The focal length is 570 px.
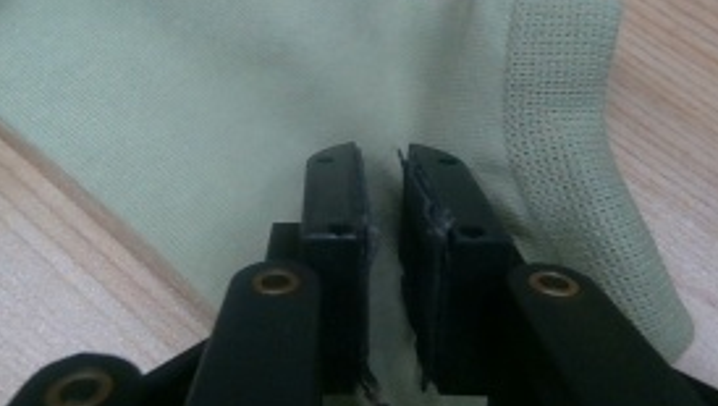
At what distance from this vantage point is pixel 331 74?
10.5 centimetres

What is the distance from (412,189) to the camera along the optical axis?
0.091 m

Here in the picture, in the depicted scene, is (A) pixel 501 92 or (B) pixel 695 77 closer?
(A) pixel 501 92

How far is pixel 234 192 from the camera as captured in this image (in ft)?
0.323

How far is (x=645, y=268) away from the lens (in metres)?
0.090

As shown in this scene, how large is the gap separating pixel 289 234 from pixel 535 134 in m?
0.043

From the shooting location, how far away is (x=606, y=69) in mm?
101

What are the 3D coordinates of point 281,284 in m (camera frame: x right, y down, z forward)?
(-0.010, 0.010, 0.073)

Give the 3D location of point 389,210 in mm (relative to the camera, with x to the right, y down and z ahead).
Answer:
(5, 1, 100)

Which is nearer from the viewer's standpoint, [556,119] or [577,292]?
[577,292]

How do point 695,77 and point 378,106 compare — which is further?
point 695,77

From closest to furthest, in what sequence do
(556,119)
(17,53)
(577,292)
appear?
(577,292) → (556,119) → (17,53)

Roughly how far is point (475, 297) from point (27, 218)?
9.1 centimetres

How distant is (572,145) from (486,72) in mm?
21

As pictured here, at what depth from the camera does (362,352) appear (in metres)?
0.081

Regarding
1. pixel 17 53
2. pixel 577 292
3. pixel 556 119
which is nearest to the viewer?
pixel 577 292

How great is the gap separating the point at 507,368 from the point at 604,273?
0.027 metres

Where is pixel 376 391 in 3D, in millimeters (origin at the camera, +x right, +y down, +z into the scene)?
(2, 29, 89)

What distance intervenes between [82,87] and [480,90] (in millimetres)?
82

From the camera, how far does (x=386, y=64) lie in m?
0.107

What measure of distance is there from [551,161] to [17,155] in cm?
10.6

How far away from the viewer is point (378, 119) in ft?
0.340

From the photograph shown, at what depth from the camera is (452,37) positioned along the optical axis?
100mm
